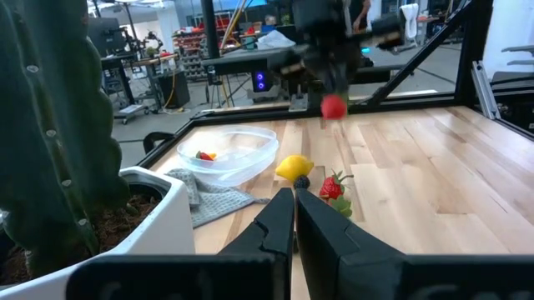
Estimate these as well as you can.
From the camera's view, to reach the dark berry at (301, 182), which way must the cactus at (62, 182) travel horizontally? right
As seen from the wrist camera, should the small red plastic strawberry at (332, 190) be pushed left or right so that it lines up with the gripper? left
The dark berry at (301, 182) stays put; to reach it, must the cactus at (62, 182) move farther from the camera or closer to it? farther
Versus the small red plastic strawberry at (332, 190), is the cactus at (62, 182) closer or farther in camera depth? closer
